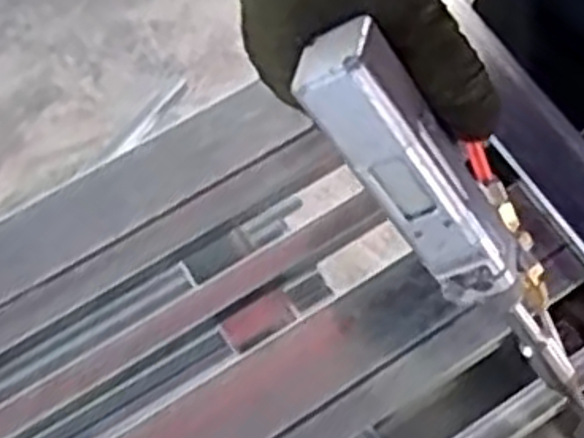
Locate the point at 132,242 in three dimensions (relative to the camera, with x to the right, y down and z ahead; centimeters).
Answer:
(-9.2, 1.5, 60.7)

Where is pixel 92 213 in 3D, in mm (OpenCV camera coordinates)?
(-115, -2, 614)

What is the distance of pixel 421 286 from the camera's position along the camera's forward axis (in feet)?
1.859

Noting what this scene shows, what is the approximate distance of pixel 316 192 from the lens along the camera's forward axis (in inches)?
24.39

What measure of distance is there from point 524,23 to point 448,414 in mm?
301

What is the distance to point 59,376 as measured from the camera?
577 millimetres

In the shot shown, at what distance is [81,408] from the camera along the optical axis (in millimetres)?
569

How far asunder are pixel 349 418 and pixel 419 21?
249 mm

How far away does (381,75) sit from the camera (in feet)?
1.240

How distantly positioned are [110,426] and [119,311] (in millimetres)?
69

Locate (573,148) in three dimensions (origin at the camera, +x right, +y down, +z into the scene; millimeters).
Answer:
(176, -44, 578)

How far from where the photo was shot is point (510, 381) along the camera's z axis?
0.610 m

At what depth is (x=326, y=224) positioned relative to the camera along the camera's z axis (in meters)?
0.597

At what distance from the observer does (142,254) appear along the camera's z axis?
606 mm

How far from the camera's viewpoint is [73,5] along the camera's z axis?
5.620ft
